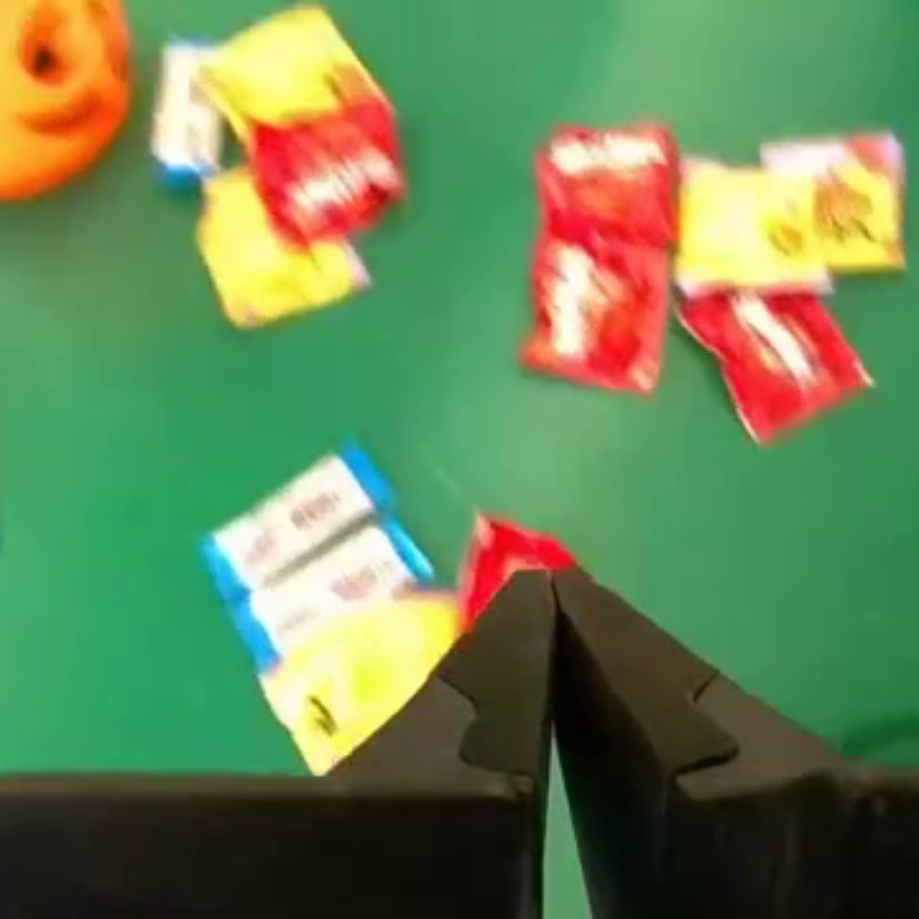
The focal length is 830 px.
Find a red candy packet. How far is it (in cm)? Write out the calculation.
Position in the image: (325, 162)
Opposite edges: (258, 191), (399, 155)
Size in the image = √((399 - 258)² + (191 - 155)²) = 146 px
Physical size ≈ 7.8 cm
Depth = focal length · physical size / size in the image = 830 · 7.8 / 146 = 44.3 cm
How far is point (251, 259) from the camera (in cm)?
43.1
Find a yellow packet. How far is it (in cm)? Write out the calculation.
Position in the image: (279, 279)
Opposite edges: (246, 169), (301, 309)
Size in the image = √((301 - 246)² + (309 - 169)²) = 150 px
Physical size ≈ 8.2 cm
Depth = focal length · physical size / size in the image = 830 · 8.2 / 150 = 45.4 cm
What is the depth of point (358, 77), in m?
0.46
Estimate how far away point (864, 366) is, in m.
0.44
